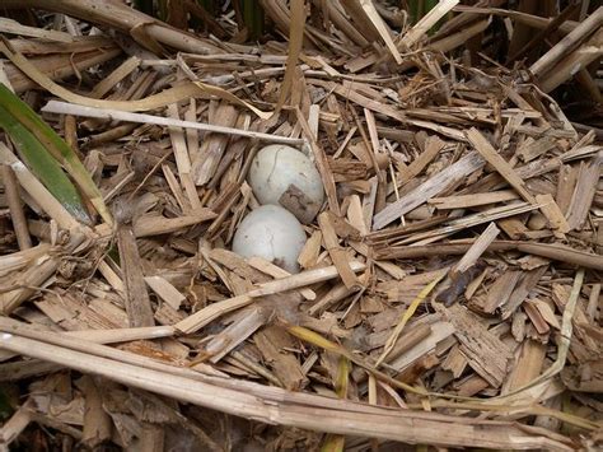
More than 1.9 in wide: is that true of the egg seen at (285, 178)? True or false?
true

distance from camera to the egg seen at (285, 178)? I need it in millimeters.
About 1319 mm.

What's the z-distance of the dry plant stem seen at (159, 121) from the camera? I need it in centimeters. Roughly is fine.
That's 132 cm.

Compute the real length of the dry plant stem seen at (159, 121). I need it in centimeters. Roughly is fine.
Probably 30 cm.

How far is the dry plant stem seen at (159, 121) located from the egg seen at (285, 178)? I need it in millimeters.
They're about 163 mm apart.

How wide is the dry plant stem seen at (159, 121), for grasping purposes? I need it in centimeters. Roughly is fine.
I'd say 1 cm.

